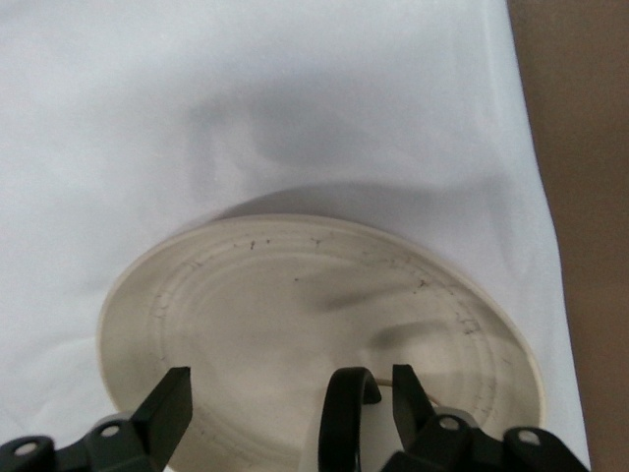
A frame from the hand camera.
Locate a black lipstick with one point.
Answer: I'd need a view that shows the black lipstick, and this one doesn't.
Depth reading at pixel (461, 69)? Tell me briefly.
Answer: 14.2 centimetres.
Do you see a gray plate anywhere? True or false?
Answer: True.
